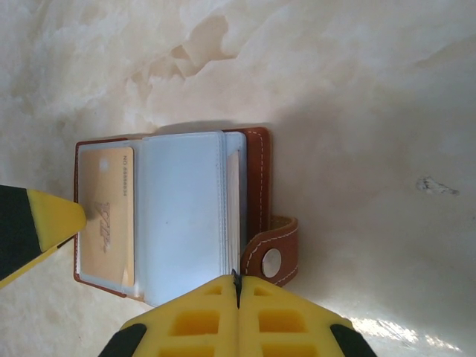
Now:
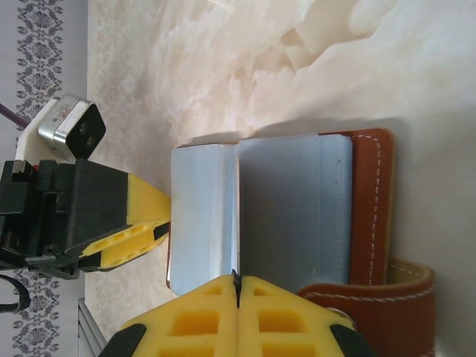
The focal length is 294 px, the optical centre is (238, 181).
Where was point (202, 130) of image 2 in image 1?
[101, 127]
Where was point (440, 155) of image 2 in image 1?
[279, 136]
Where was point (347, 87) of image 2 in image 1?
[222, 92]
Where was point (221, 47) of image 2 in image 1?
[116, 53]
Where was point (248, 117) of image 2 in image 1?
[146, 115]
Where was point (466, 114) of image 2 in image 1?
[290, 111]
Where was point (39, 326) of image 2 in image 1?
out of view
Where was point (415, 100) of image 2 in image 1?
[264, 102]
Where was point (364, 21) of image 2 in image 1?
[230, 47]
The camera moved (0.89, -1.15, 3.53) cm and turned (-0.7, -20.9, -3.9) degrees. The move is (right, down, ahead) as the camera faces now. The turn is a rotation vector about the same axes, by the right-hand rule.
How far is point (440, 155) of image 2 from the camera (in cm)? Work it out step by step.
Match in image 1: (279, 136)
Lens distortion: small
With the camera's turn undone = (279, 136) rotated by (0.7, 20.9, 3.9) degrees = (404, 133)
Parallax in x = 404 − 440 = -36 px
Pixels from centre = 404 − 238 = 166 px
Depth = (focal length × move right − pixels from centre × move ahead) / parallax = (294 × 0.89 − 166 × 3.53) / (-36) = (261.66 − 585.98) / (-36) = -324.32 / (-36) = 9.0 cm
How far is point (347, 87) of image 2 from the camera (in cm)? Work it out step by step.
Match in image 1: (222, 92)
Lens distortion: small
With the camera's turn undone = (222, 92) rotated by (0.7, 20.9, 3.9) degrees = (339, 86)
Parallax in x = 339 − 347 = -8 px, too small to triangulate
Estimated depth ≈ 10.7 cm
